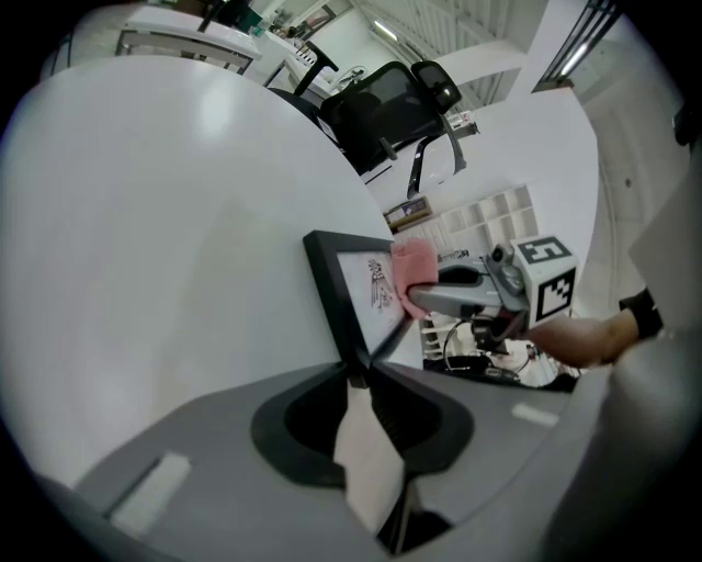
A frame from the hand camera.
<question>Is it the case that the point at 203,244 is closer to the camera than the cloth @ 412,272? Not visible? Then just say 'null'.</question>
<answer>Yes</answer>
